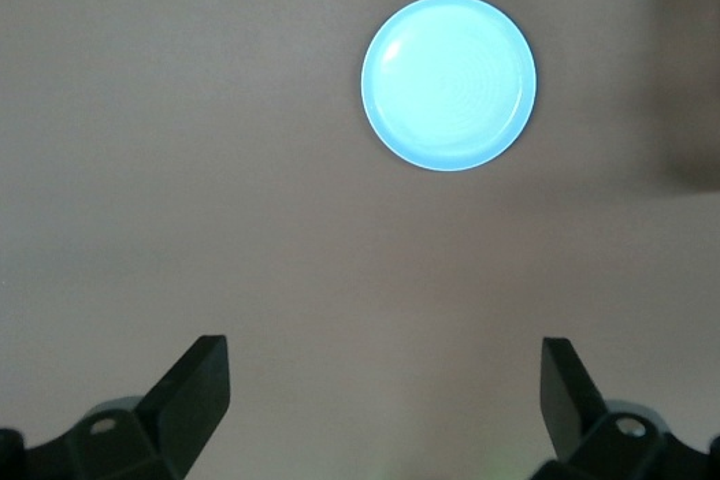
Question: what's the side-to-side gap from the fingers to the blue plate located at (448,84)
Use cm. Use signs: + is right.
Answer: 4.3

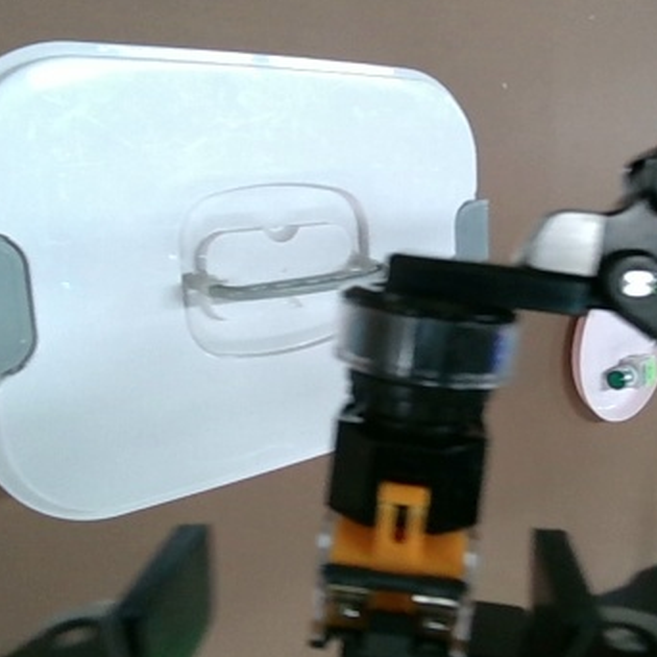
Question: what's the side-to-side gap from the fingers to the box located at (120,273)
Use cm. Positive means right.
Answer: -13.6

